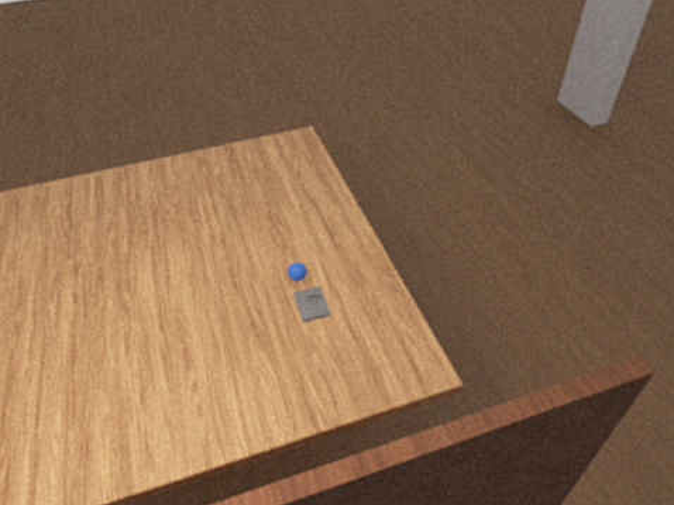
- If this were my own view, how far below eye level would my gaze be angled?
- 45°
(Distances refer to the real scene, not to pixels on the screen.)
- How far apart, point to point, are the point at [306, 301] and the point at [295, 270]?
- 2.9 inches
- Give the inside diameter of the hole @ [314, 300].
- 1.2 inches
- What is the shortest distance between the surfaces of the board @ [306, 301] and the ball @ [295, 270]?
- 1.0 inches
